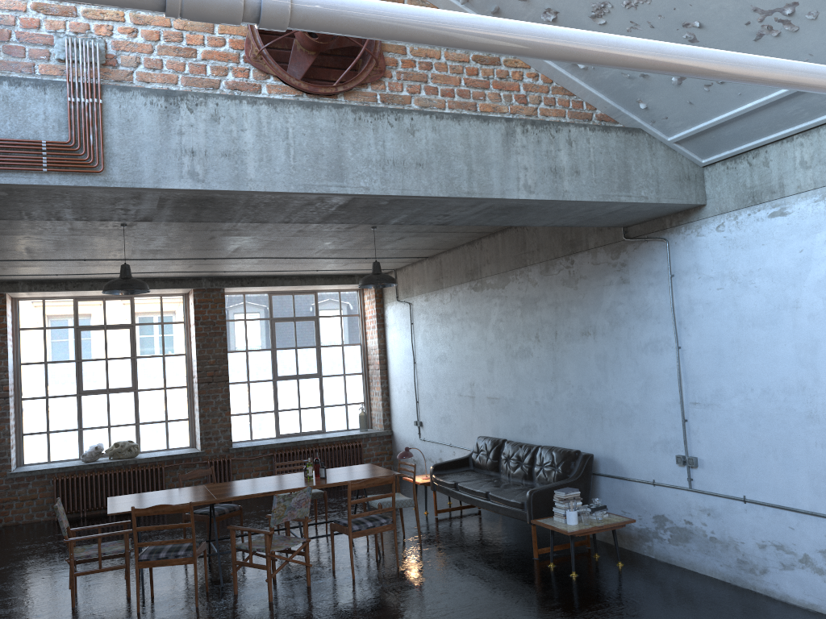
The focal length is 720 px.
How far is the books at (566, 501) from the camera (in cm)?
733.7
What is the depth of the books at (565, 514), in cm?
731.4
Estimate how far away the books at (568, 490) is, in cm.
735.1
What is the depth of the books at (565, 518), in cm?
731.2
